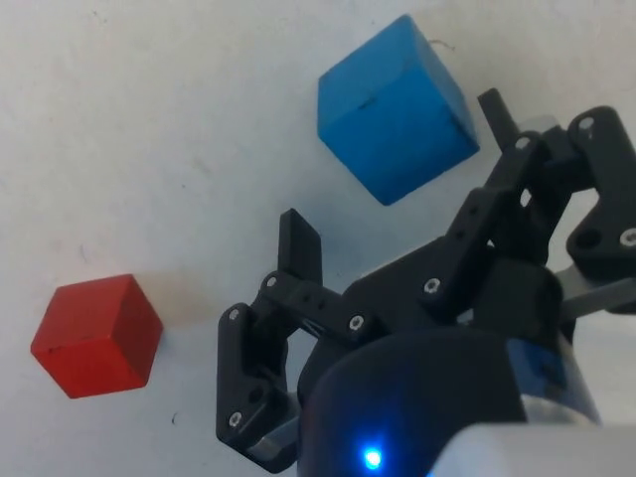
The vertical direction in the picture that takes the red cube @ (97, 335) to the blue cube @ (394, 116) is up.
Horizontal move in the image needed to bring the blue cube @ (394, 116) to the red cube @ (97, 335): left.
